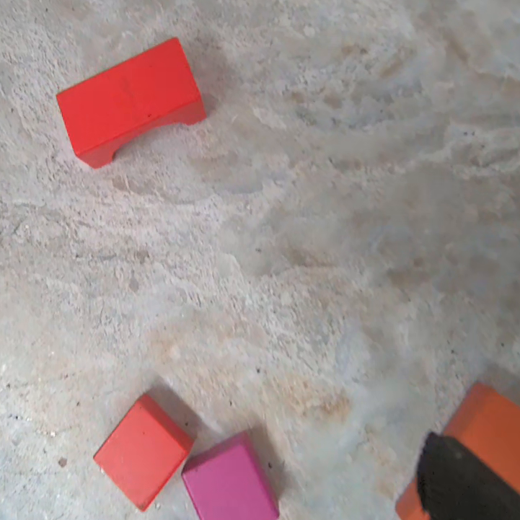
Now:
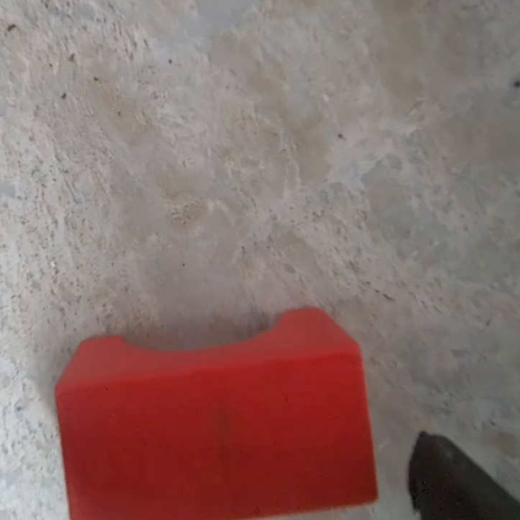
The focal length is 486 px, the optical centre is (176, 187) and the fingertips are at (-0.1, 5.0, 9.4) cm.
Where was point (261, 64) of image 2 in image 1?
out of view
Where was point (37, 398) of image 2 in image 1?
[60, 149]
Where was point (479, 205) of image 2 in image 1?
out of view
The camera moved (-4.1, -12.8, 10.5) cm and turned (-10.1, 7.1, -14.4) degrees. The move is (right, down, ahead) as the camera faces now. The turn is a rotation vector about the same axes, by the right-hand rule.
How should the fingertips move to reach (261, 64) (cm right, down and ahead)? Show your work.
In image 1: out of view, so can't triangulate
Depth by eye ~ 12.3 cm
Right of the camera ~ 2.2 cm
Down from the camera ~ -2.9 cm
From the fingertips = (right, down, depth) - fingertips = (2.2, -2.9, 12.3) - (-0.1, 5.0, 9.4) = (2.3, -7.9, 2.9) cm
Between the fingers? no
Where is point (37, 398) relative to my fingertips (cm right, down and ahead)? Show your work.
In image 1: (60, 149)
Lens distortion: small
Without the rotation = (60, 149) rotated by (10.1, -7.1, 14.4) degrees = (15, 20)
Parallax in y = 20 - 398 = -378 px
Pixels from centre = 20 - 187 = -167 px
Depth = (focal length * move down - pixels from centre * move ahead) / parallax = (486 * (-12.8) - (-167) * 10.5) / (-378) = (-6220.8 - (-1753.5)) / (-378) = -4467.3 / (-378) = 11.8 cm
Right of the camera ~ -3.4 cm
Down from the camera ~ 4.7 cm
From the fingertips = (right, down, depth) - fingertips = (-3.4, 4.7, 11.8) - (-0.1, 5.0, 9.4) = (-3.3, -0.3, 2.4) cm
Between the fingers? no
